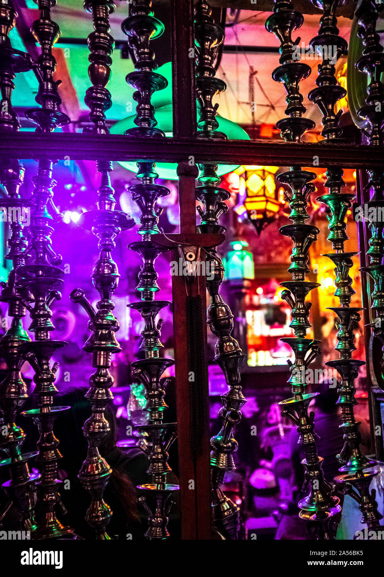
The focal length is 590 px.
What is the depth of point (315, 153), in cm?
122.2
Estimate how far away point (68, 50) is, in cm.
307.1
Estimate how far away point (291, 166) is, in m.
1.23
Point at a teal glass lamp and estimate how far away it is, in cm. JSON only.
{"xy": [167, 128], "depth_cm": 206.7}
